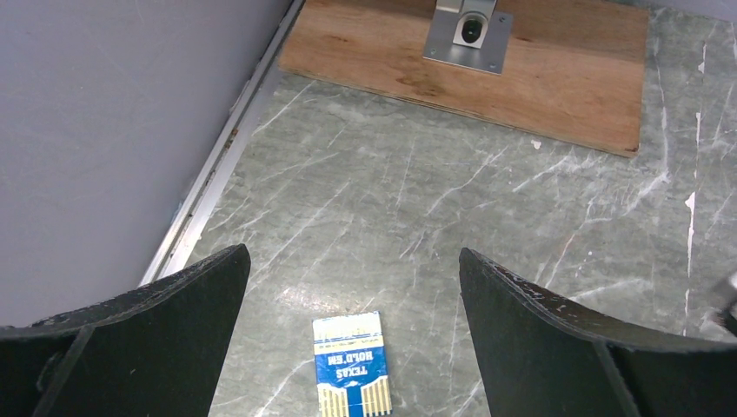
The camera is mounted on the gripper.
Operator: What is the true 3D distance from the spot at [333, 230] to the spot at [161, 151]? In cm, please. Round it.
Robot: 20
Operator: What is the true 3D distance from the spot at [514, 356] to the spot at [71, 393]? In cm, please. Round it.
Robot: 9
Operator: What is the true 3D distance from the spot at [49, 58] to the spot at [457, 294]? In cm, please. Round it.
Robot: 39
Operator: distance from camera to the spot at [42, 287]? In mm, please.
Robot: 314
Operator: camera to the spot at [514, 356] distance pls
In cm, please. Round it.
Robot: 9
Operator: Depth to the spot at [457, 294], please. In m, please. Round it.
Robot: 0.38
